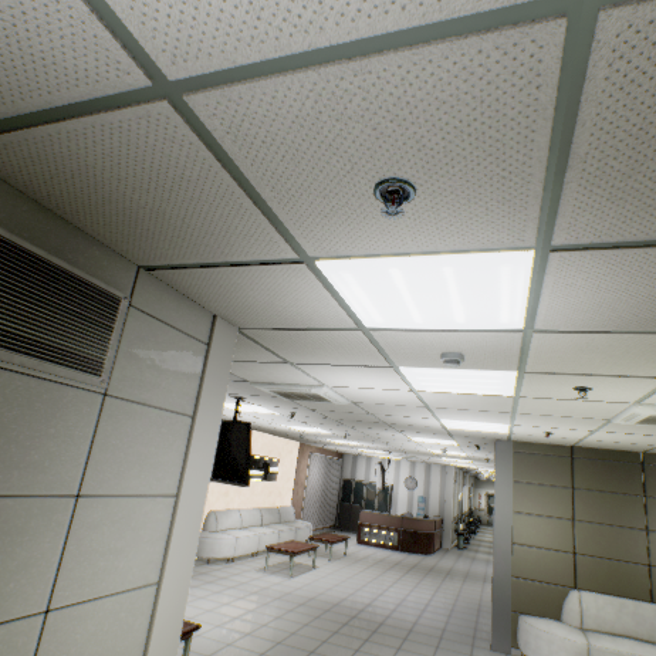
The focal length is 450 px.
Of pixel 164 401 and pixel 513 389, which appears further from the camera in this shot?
pixel 513 389

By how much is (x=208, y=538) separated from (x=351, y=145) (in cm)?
1099

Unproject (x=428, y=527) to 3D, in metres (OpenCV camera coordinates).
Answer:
(3.63, 7.21, 16.15)

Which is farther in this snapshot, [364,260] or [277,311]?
[277,311]

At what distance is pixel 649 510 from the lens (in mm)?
6945

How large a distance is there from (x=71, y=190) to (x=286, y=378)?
3.42m

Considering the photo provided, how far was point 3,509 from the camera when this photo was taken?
1.82 m

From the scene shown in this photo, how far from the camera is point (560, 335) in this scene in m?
2.66

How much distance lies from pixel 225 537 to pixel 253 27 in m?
11.4

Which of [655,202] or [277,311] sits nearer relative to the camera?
[655,202]

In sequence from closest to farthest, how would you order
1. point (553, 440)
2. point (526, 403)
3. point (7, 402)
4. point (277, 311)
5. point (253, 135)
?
point (253, 135), point (7, 402), point (277, 311), point (526, 403), point (553, 440)

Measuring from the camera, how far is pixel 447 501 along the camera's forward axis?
18822 millimetres

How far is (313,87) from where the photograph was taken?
1.18 metres

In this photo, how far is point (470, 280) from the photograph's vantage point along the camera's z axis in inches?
83.4

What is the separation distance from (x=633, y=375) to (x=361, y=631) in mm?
6215

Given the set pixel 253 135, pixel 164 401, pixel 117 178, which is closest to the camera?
pixel 253 135

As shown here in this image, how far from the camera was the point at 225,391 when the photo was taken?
3.22 metres

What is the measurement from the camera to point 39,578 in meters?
1.96

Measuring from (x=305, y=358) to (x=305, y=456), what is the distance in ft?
45.5

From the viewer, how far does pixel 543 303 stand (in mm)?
2256

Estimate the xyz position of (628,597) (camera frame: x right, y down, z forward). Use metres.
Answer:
(4.53, 4.06, 6.68)

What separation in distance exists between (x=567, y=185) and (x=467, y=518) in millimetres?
29581

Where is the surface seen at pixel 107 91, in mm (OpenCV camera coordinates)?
(-612, -655, 1288)
